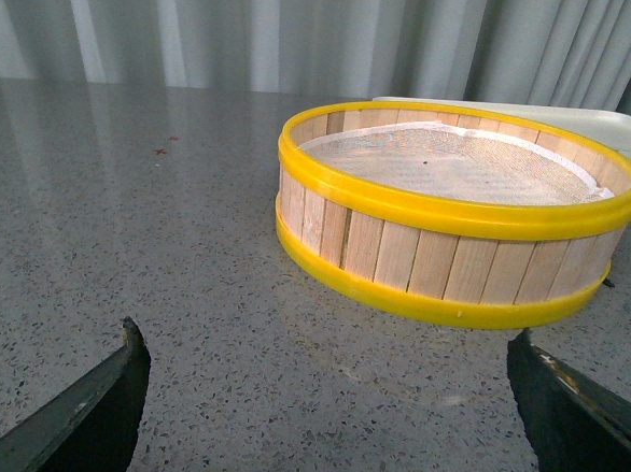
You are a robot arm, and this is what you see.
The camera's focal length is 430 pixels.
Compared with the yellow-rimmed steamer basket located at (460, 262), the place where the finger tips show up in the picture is lower.
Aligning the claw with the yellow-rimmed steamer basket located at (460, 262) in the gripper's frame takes 7.4 cm to the right and 3.2 cm down.
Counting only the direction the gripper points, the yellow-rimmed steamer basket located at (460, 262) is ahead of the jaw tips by 9.9 cm.
